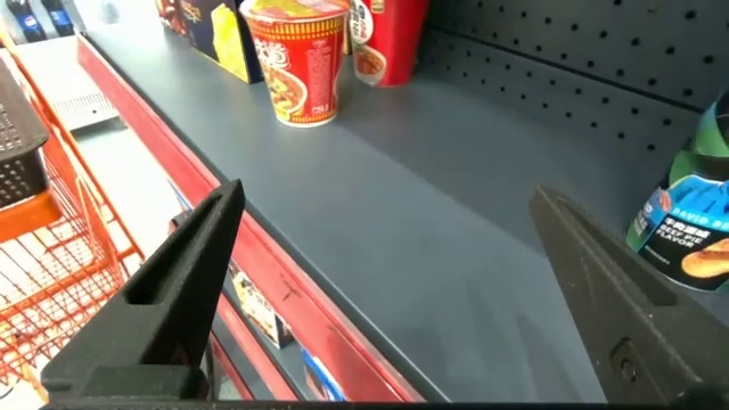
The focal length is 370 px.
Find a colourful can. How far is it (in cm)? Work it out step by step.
Position in the image: (385, 21)
Endpoints: (353, 43), (417, 43)
Apparent size = 417 - 353 = 64 px
Physical size ≈ 8.0 cm
Distance from the camera = focal length · physical size / apparent size = 370 · 8.0 / 64 = 46.2 cm
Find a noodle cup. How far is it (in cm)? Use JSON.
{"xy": [297, 26], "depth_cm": 33.7}
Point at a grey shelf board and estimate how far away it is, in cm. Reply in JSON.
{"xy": [388, 191], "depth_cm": 32.5}
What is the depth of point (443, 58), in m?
0.46
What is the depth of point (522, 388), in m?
0.21
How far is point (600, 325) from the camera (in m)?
0.09
